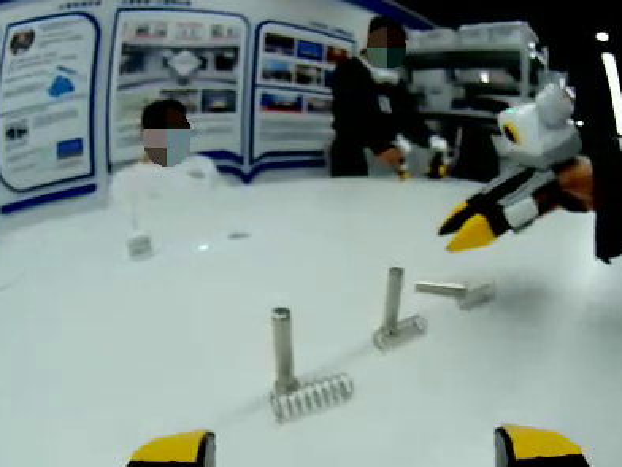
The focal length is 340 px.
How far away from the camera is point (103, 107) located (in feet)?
5.473

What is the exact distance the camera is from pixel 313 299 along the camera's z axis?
335 mm

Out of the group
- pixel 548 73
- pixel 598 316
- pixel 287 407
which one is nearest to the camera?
pixel 287 407

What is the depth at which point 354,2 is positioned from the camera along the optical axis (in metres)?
2.487

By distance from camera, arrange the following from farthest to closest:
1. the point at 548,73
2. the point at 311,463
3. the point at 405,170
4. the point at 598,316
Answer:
the point at 548,73 > the point at 405,170 > the point at 598,316 > the point at 311,463

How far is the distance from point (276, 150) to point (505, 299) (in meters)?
2.334

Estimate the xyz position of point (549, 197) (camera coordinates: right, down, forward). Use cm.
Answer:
(23.1, -4.3, 26.9)

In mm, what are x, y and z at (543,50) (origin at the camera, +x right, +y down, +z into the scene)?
(1818, -1606, 1977)

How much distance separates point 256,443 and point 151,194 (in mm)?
1231

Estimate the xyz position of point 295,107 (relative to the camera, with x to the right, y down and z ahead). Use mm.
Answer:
(-134, -985, 2495)

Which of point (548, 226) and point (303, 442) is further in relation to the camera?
point (548, 226)

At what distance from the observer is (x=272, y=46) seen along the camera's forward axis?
222.7 cm

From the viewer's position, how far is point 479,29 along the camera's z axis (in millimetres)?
1996

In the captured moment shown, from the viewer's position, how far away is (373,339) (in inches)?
10.40

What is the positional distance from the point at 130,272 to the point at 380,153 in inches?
50.95

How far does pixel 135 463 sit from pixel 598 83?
16.059ft

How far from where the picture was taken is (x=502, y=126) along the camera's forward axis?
0.991 feet

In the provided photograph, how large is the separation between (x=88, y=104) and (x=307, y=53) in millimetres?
1644

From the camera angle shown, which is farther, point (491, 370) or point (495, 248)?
point (495, 248)

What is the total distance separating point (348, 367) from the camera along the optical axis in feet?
0.752

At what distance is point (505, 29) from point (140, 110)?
99.91 inches

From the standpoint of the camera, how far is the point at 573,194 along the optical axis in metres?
0.260

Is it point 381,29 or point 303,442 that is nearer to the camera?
point 303,442
